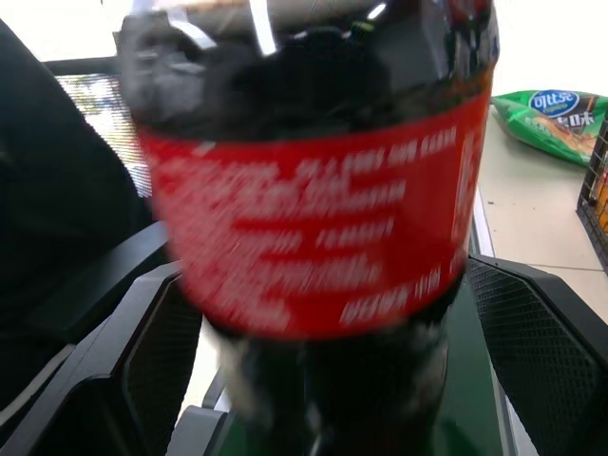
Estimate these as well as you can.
Input: I need to know which of the point at (180, 291) and the point at (218, 419) is farther from the camera.
a. the point at (218, 419)
b. the point at (180, 291)
Output: a.
Input: Identify whichever of the point at (496, 294) and the point at (84, 314) lies farther from the camera.
a. the point at (84, 314)
b. the point at (496, 294)
Output: a.
Input: Please report the distance between the lens and the point at (507, 368).
a. 2.4 centimeters
b. 7.7 centimeters
c. 4.3 centimeters
Output: b.
Input: How much is the distance from the point at (507, 368) to the point at (84, 314)?
a. 25.8 centimeters
b. 43.8 centimeters
Output: b.
Input: What's the camera depth reading for the point at (523, 324)?
a. 7.1 centimeters
b. 3.3 centimeters
c. 15.2 centimeters
d. 32.4 centimeters
Output: a.
Input: How much distance separates the camera from the point at (156, 281)?
a. 7.3 centimeters
b. 3.8 centimeters
Output: a.
